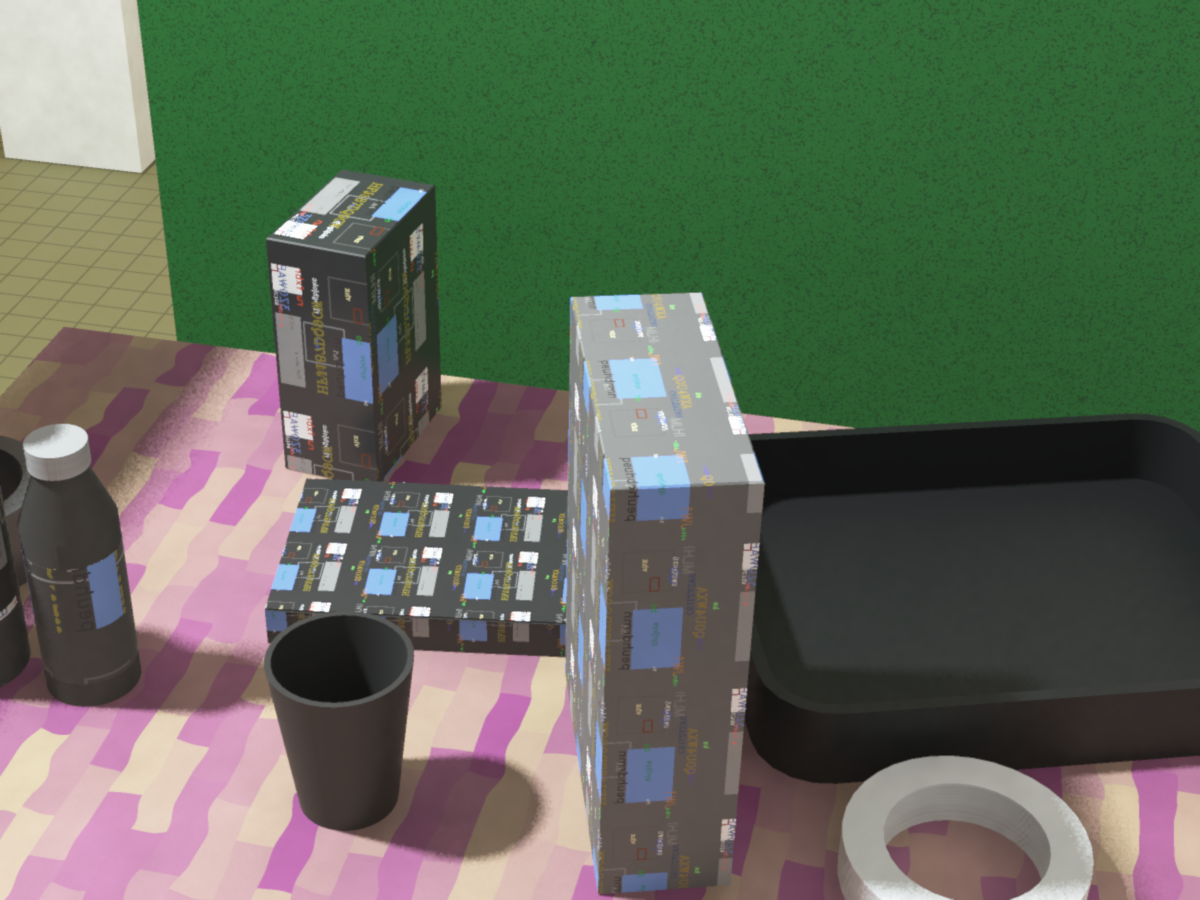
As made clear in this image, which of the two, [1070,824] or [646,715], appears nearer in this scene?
[646,715]

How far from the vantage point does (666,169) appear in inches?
52.82

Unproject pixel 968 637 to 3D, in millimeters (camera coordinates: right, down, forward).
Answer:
(200, 102, 1017)

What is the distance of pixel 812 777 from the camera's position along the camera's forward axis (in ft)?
3.027

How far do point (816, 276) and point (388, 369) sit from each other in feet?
1.277

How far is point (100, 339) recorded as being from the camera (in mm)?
1269

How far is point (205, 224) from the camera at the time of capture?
1447mm

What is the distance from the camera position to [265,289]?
1.468 metres

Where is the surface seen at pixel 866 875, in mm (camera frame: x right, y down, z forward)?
(119, 191, 841)

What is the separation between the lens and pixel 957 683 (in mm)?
985

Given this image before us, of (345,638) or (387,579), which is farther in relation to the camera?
(387,579)

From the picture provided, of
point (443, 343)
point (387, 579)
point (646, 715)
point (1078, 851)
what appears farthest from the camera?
point (443, 343)

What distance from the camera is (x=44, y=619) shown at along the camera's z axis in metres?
0.933

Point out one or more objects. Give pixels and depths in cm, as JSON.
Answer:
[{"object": "box", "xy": [356, 325], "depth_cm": 106.9}, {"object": "bottle", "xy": [76, 572], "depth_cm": 91.4}]

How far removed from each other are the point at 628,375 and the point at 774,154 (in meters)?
0.552

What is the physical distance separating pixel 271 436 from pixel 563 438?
183mm

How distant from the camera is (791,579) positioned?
1.057 m

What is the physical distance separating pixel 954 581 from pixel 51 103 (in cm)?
241.9
